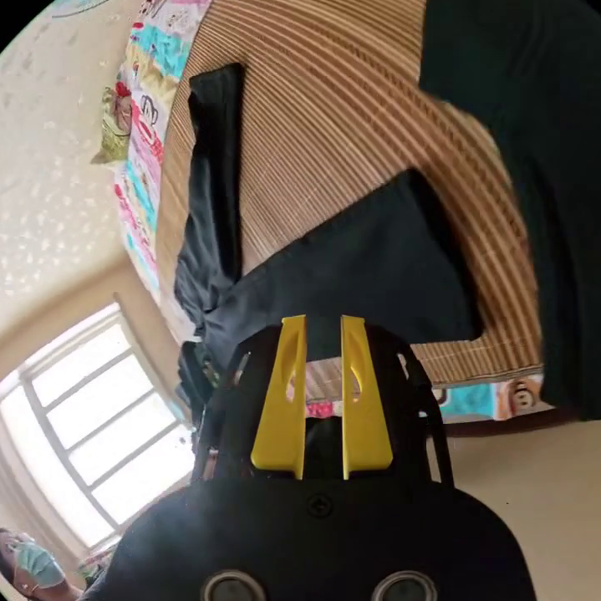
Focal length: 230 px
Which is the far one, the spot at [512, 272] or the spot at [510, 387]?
The spot at [510, 387], I'd say.

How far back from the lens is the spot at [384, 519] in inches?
About 1.4 inches.

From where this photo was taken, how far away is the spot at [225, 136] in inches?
About 11.8 inches from the camera.

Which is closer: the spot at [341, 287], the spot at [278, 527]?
The spot at [278, 527], by the look of it.

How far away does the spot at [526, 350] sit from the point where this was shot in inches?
About 5.9 inches.

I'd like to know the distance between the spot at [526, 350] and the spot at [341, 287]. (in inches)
About 8.4 inches.

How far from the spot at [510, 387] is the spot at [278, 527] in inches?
My estimate is 10.4 inches.

